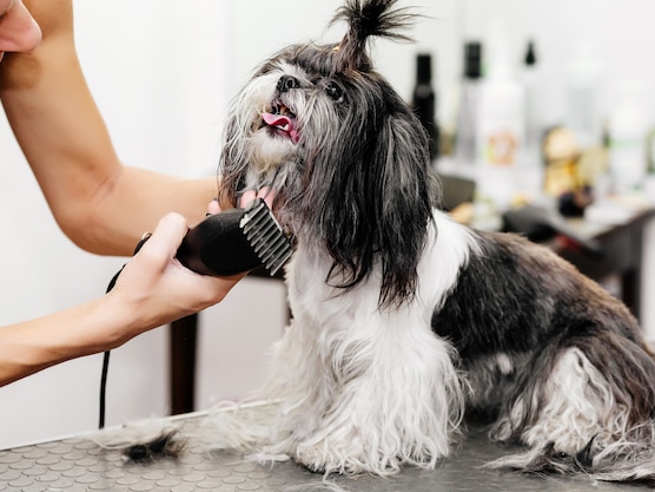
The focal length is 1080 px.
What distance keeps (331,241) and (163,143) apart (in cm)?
144

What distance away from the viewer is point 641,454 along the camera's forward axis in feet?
4.28

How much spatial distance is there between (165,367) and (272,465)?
141cm

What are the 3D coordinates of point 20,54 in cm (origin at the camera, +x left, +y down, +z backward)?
(43, -27, -153)

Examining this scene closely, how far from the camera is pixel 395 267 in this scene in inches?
49.0

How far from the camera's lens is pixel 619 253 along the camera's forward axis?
272 cm

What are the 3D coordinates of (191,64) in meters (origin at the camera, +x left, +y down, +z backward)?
(0.33, -0.44, -2.65)

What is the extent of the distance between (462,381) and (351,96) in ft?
1.39

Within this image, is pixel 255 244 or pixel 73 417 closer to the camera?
pixel 255 244

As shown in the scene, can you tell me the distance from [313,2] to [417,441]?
1.56 meters

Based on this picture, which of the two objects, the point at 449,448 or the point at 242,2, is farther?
the point at 242,2

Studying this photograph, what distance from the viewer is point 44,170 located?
1.60 m

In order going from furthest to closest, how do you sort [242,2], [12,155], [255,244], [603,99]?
[603,99] → [242,2] → [12,155] → [255,244]

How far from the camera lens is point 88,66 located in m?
2.36

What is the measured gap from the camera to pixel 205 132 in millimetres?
2663

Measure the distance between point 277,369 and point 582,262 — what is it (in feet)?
3.68

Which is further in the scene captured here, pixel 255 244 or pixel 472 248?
pixel 472 248

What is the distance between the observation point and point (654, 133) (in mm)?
3015

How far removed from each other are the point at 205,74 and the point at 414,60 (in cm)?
57

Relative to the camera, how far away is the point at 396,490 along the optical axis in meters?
1.26

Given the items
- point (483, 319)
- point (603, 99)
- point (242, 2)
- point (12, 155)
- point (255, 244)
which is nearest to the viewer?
point (255, 244)

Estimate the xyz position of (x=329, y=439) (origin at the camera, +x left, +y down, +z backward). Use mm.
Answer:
(-2, 237, -1332)

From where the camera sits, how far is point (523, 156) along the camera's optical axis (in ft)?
10.1
